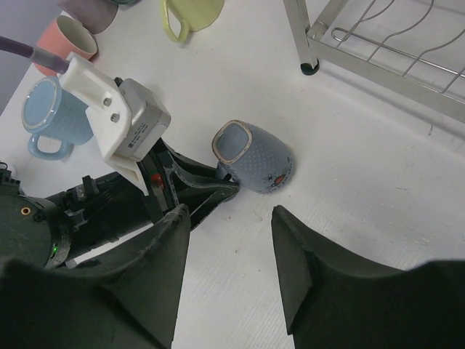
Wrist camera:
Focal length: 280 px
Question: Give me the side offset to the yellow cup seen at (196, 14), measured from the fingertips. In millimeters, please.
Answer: left: 57 mm

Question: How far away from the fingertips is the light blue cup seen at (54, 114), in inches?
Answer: approx. 16.7 in

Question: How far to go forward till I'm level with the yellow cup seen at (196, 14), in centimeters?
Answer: approx. 38.6 cm

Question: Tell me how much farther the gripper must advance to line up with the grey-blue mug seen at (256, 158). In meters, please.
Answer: approx. 0.110 m

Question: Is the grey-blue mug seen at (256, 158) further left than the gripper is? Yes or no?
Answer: no

